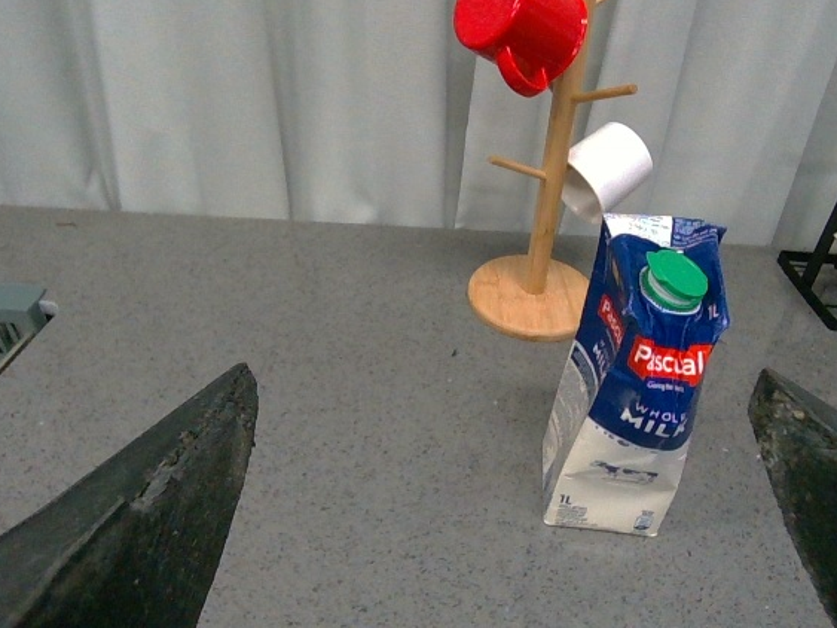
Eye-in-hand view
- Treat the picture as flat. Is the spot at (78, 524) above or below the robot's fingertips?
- below
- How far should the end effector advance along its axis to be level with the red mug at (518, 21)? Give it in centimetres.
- about 34.0 centimetres
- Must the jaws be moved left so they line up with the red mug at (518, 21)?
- no
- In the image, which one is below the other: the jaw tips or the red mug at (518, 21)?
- the jaw tips
